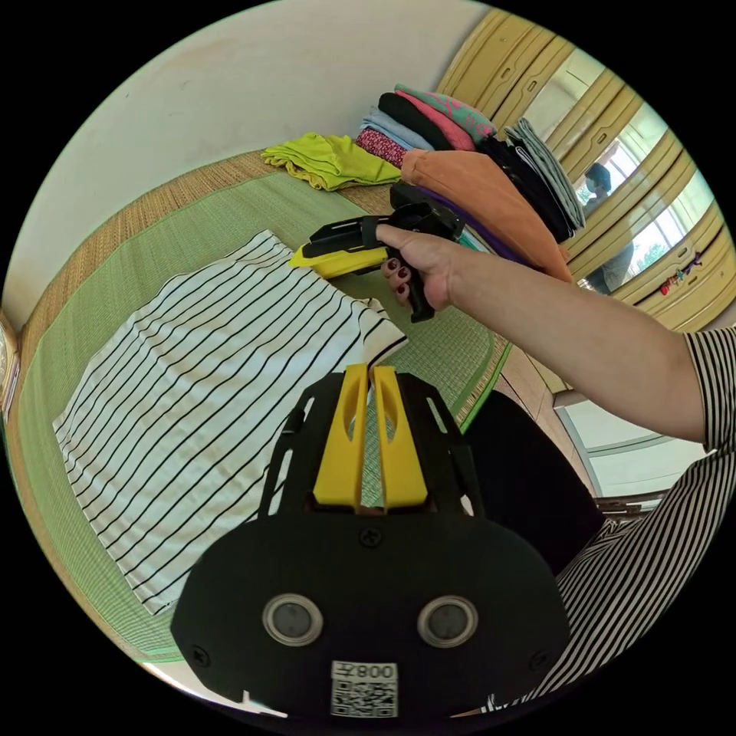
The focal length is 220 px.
Input: is the spot at (393, 472) more distant from the lens than the spot at (297, 551)
Output: yes
Input: Along the viewing direction, how far away is the spot at (432, 552), in cm? Use a full sentence.
Output: The distance between the lens and the spot at (432, 552) is 4.4 centimeters.
Input: What's the distance from my viewpoint to the spot at (417, 554), in cm? Use a full sentence.
Output: Relative to the camera, the spot at (417, 554) sits at a depth of 4.4 centimeters.
Input: Where along the depth axis is the spot at (278, 533), counting from the camera, in cm? Use a full sentence.
Output: From the viewpoint of this photo, the spot at (278, 533) is 4.7 centimeters away.
Input: Distance of the spot at (417, 554) relative to the spot at (432, 552), in cm? Use a full sentence.
Output: The spot at (432, 552) and the spot at (417, 554) sit about 0.4 centimeters from each other.
Input: So how far away from us is the spot at (313, 565) in this picture, in cm? Use a full sentence.
Output: From where the picture was taken, the spot at (313, 565) is about 4.1 centimeters away.
Input: What distance is the spot at (323, 531) from the camera at, in cm? Use a full sentence.
Output: The scene depth at the spot at (323, 531) is 4.9 centimeters.
